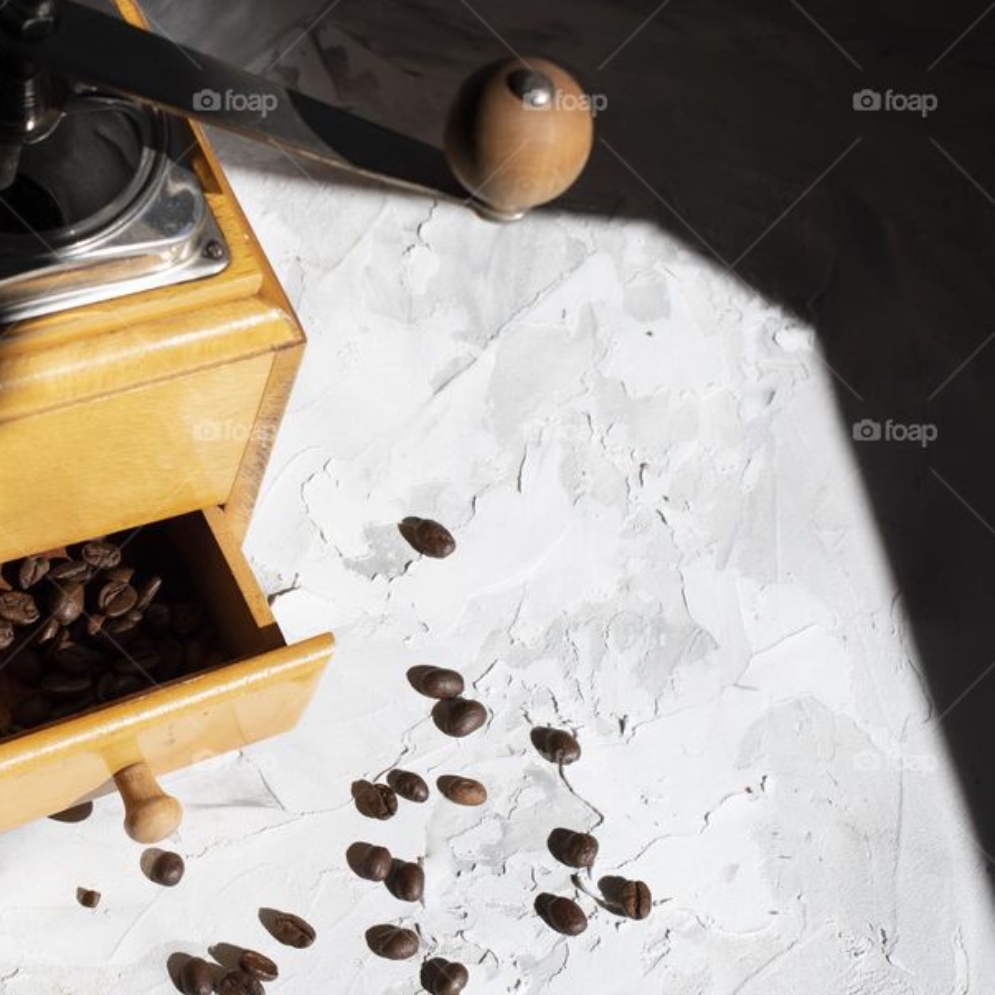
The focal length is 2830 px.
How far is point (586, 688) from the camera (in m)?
0.649
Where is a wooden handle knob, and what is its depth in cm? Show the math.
Location: (518, 134)
Edge pixels: (482, 208), (553, 63)
Size in the image = sqrt((553 - 482)^2 + (208 - 63)^2) = 161 px
Actual size: about 2.8 cm
Distance = focal length * actual size / size in the image = 2830 * 2.8 / 161 = 49.2 cm
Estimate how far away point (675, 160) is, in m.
0.731
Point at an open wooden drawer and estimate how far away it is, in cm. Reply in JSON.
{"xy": [94, 733], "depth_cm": 56.0}
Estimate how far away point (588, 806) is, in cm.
63.4
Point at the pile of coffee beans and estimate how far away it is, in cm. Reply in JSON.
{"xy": [80, 637], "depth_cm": 60.8}
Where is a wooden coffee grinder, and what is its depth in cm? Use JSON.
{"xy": [25, 360], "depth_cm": 52.8}
